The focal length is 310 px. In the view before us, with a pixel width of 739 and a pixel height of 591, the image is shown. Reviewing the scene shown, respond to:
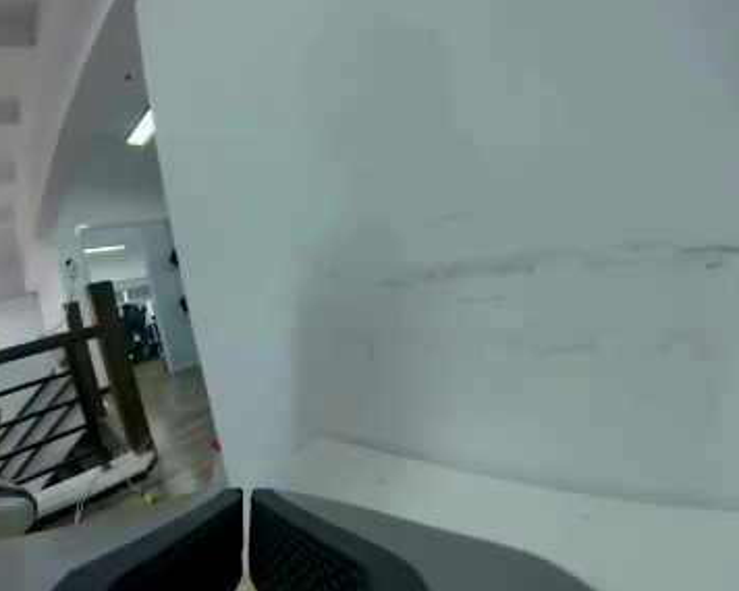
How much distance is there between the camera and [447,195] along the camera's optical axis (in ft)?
1.43

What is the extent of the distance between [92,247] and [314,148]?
439.3 centimetres

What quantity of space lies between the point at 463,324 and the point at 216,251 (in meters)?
0.56

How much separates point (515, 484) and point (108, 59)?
2172mm

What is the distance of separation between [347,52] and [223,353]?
70.1 cm

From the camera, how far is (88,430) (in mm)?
1379

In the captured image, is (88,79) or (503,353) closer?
(503,353)

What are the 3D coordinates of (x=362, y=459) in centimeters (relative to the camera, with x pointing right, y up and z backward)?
(0.1, -29.0, -52.9)

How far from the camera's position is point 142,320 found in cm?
374.8

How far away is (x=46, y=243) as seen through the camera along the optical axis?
2.50m

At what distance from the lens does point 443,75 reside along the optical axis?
0.41 metres

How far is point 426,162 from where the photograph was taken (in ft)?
1.45

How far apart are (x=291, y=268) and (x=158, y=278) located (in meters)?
4.19

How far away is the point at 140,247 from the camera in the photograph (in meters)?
3.60

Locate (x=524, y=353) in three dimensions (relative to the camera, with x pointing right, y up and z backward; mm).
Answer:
(200, -69, -411)

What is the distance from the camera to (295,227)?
1.844 ft

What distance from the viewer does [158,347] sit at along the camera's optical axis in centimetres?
388.8

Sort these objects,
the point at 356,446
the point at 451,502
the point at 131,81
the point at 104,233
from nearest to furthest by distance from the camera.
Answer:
1. the point at 451,502
2. the point at 356,446
3. the point at 131,81
4. the point at 104,233

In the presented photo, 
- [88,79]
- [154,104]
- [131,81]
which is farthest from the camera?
[131,81]

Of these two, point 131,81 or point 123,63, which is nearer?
point 123,63

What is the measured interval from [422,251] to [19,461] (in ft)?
8.80

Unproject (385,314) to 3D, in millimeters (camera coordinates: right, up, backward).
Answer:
(25, -29, -501)

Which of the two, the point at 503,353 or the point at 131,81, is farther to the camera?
the point at 131,81
